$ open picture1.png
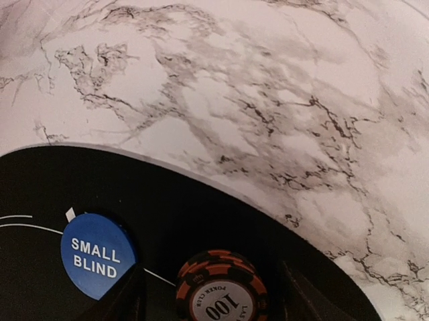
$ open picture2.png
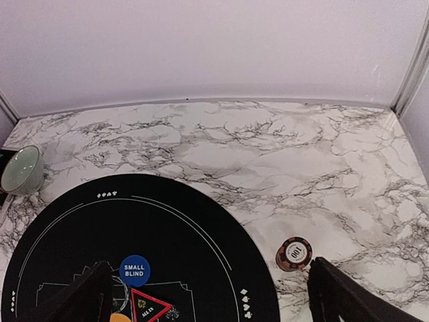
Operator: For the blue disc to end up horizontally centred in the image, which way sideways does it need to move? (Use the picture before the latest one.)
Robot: right
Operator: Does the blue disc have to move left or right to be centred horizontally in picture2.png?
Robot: right
